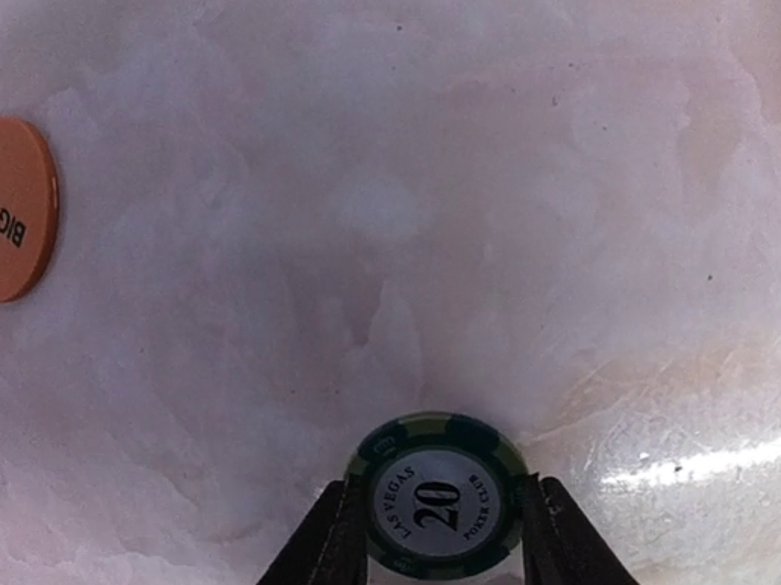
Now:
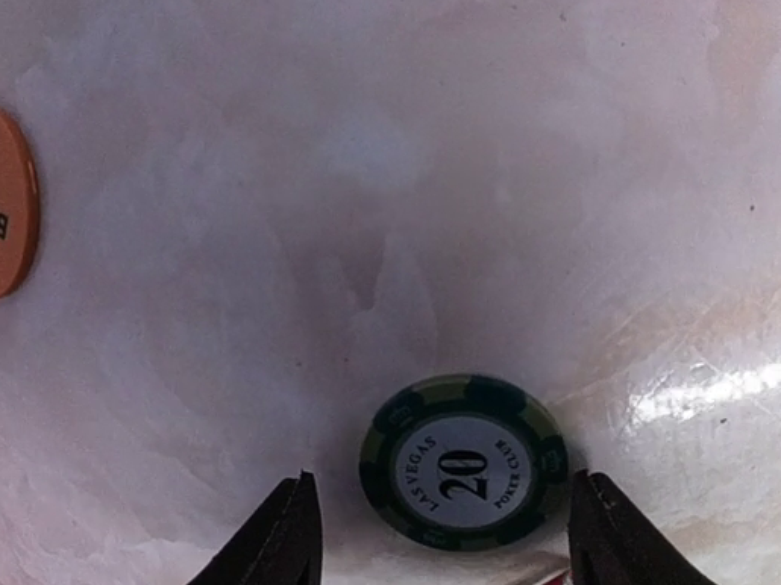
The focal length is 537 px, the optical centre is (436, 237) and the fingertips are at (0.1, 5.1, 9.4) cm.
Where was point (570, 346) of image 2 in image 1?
[541, 392]
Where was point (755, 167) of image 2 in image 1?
[715, 241]
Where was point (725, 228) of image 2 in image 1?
[685, 294]
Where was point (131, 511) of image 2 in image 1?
[109, 522]
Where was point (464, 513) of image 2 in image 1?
[435, 542]
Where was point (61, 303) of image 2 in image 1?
[67, 315]
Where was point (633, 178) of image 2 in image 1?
[605, 246]
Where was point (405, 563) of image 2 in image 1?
out of view
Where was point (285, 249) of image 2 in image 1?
[290, 285]
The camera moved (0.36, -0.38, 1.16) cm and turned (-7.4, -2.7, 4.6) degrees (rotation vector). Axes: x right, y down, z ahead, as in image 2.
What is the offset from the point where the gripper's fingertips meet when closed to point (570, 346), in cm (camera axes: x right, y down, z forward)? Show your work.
Match in image 1: (541, 392)
Lens distortion: too large to triangulate
Estimated depth ~ 9.2 cm
Right of the camera = (x - centre x) * depth / focal length = (570 - 436) * 9.2 / 537 = 2.3 cm
Down from the camera = (y - centre y) * depth / focal length = (346 - 237) * 9.2 / 537 = 1.9 cm
From the fingertips = (right, down, depth) - fingertips = (2.3, 1.9, 9.2) - (0.1, 5.1, 9.4) = (2.2, -3.2, -0.2) cm
Would the fingertips close on that exact spot? no
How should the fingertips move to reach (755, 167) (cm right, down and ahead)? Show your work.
Match in image 1: (715, 241)
Lens distortion: too large to triangulate
Estimated depth ~ 8.4 cm
Right of the camera ~ 5.7 cm
Down from the camera ~ -1.3 cm
From the fingertips = (right, down, depth) - fingertips = (5.7, -1.3, 8.4) - (0.1, 5.1, 9.4) = (5.6, -6.4, -1.0) cm
Would the fingertips close on that exact spot? no
